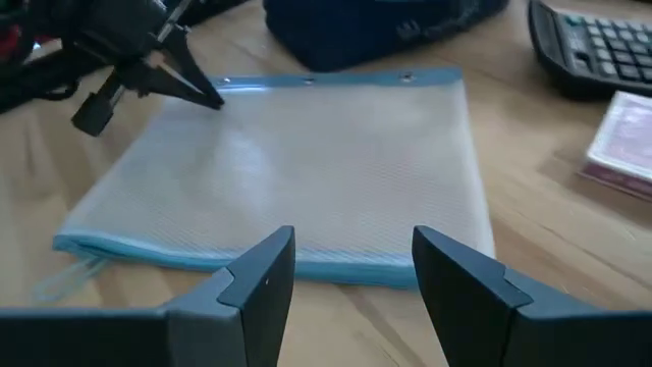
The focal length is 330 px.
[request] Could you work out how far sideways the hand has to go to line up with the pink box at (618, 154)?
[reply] 19.3 centimeters to the right
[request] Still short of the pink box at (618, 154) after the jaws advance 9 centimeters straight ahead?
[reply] Yes
